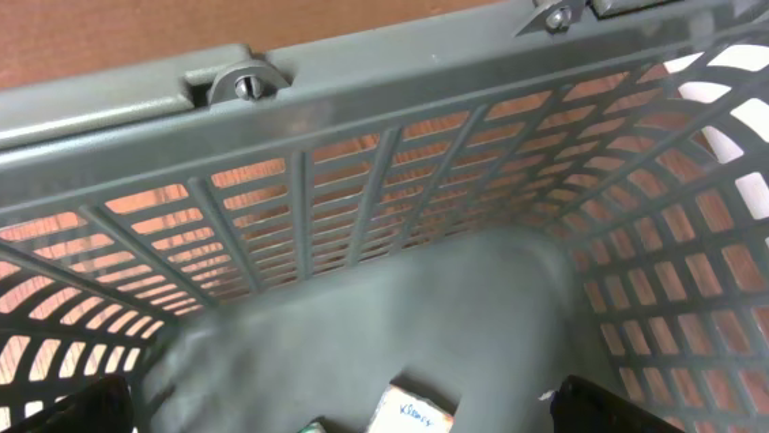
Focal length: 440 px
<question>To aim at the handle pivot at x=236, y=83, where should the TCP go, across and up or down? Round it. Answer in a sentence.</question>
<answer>The offset is 3 cm left and 6 cm up.</answer>
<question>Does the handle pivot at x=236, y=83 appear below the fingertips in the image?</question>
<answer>No.</answer>
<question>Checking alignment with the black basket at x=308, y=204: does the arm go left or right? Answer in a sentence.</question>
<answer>The answer is left.</answer>
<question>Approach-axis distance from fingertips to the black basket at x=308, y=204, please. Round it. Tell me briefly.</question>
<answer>Roughly 12 cm ahead of the tips.</answer>
